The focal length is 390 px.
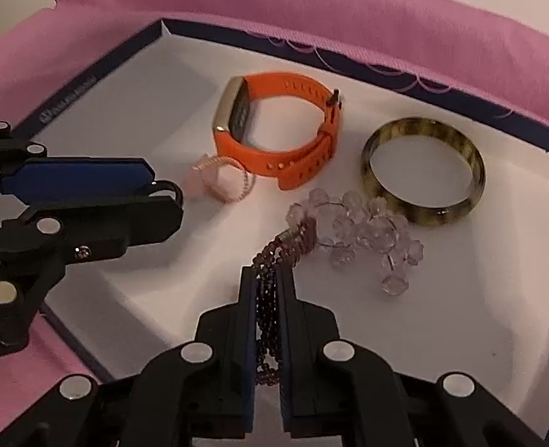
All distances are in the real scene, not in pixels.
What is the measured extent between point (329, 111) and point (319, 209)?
5.2 centimetres

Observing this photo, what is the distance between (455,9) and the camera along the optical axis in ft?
0.650

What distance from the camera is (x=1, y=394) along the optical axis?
13.3 cm

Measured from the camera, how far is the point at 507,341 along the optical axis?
12.7cm

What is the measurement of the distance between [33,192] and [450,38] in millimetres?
241

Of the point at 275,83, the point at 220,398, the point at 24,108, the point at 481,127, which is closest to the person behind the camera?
the point at 220,398

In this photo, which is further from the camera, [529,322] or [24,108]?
[24,108]

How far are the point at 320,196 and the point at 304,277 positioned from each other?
38 mm

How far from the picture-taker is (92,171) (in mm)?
131

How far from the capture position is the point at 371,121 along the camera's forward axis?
0.631 ft

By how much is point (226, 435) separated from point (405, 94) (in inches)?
6.86

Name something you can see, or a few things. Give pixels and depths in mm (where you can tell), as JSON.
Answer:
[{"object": "orange smartwatch", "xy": [280, 131], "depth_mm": 199}, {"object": "clear crystal bracelet", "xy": [369, 238]}, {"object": "dark red beaded chain", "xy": [269, 300]}, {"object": "mottled brown bangle", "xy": [423, 175]}, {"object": "small pink beaded ring", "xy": [225, 180]}]

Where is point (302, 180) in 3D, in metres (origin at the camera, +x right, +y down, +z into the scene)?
(0.013, -0.019, 0.176)

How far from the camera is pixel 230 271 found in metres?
0.160

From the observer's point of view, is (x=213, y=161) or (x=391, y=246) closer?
(x=391, y=246)

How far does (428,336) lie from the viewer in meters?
0.134

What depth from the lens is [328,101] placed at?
0.600 feet

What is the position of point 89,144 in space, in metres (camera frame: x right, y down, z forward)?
(-0.113, -0.046, 0.213)
